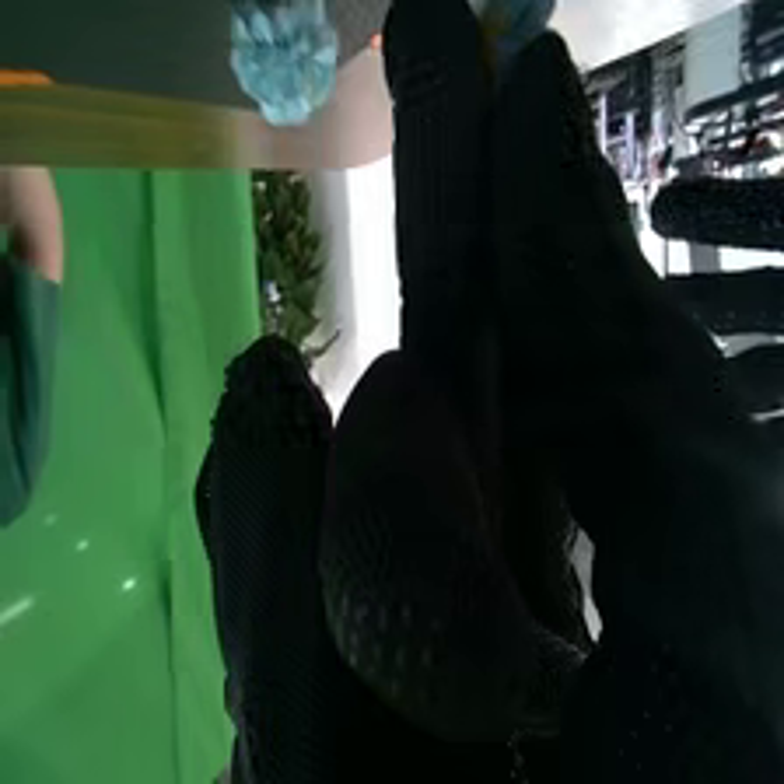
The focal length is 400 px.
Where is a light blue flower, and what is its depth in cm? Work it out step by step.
Position in the image: (285, 54)
Endpoints: (232, 63), (334, 63)
Span in pixels = 334 − 232 = 102 px
Actual span ≈ 4.3 cm
Distance from the camera = focal length × actual span ÷ span in pixels = 400 × 4.3 ÷ 102 = 16.9 cm
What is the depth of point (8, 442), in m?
0.64
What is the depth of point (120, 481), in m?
0.89
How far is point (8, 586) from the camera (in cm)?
74.8
